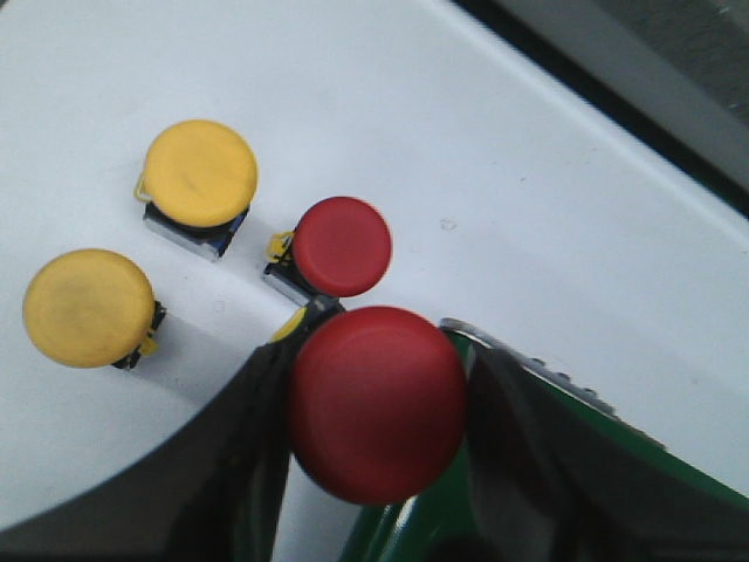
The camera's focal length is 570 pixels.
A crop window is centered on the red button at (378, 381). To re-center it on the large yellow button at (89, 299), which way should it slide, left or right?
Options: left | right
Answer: left
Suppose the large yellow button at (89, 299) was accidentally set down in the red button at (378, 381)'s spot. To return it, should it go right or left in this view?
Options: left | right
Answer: left
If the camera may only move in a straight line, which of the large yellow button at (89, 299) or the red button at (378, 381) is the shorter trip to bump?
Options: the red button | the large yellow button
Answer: the red button
